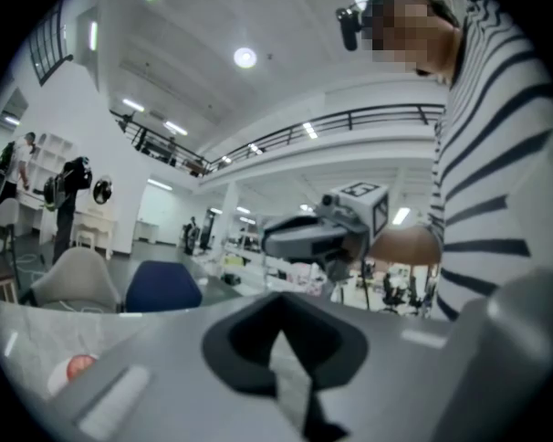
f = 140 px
(1) Of the spot at pixel (172, 205) and the spot at pixel (394, 178), which one is farther from the camera? Tell me briefly.
Solution: The spot at pixel (172, 205) is more distant.
(2) which one is more distant the spot at pixel (286, 251) or the spot at pixel (162, 132)
Tell me briefly.
Solution: The spot at pixel (162, 132) sits farther back.
(3) the depth at the spot at pixel (197, 217)? Round it. Tell me briefly.
Solution: Its depth is about 5.6m.
(4) i need the depth for the spot at pixel (286, 220)
Round it. Tell me briefly.
Solution: I'd estimate 0.2m.
(5) The spot at pixel (197, 217) to the spot at pixel (352, 232), how far? Round it. Tell me briefly.
Solution: Around 6.5m.
(6) Kindly provide the distance between the spot at pixel (172, 205) and the spot at pixel (286, 251). Round it. Tell me briefly.
Solution: It comes to 6.2m.
